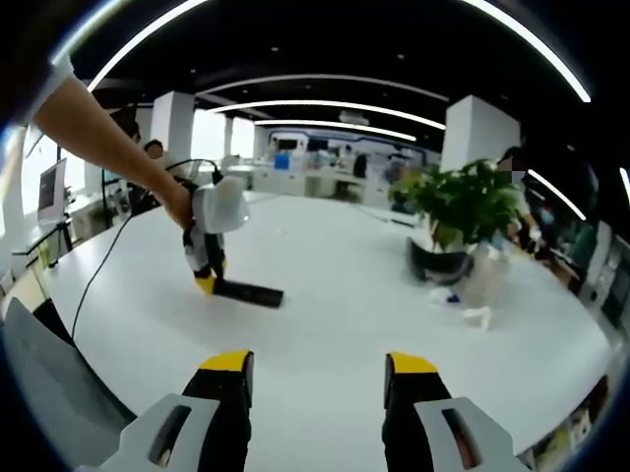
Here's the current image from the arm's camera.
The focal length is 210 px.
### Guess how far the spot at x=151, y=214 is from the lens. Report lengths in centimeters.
71.2cm

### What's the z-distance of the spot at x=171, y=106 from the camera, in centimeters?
243.5cm

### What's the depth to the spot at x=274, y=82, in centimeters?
292.0cm

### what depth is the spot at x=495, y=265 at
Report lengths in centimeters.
29.5cm

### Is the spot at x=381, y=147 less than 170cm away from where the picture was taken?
No

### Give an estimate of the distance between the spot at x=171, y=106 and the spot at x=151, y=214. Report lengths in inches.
145.7in

